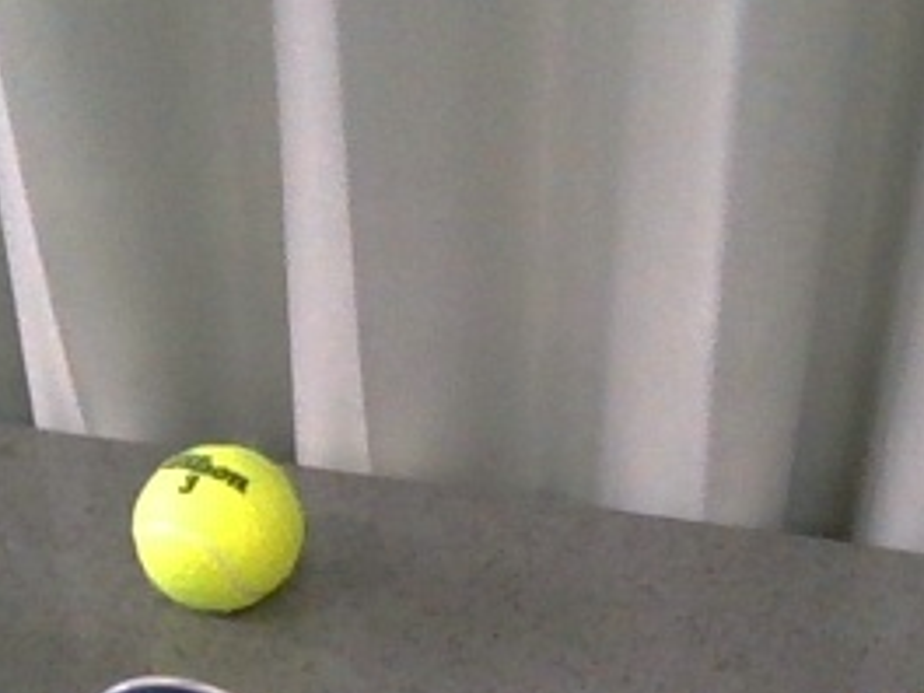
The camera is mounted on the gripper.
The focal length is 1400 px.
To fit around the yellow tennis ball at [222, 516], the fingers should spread 6.8 centimeters.
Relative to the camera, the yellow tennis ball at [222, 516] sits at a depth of 56.0 centimeters.
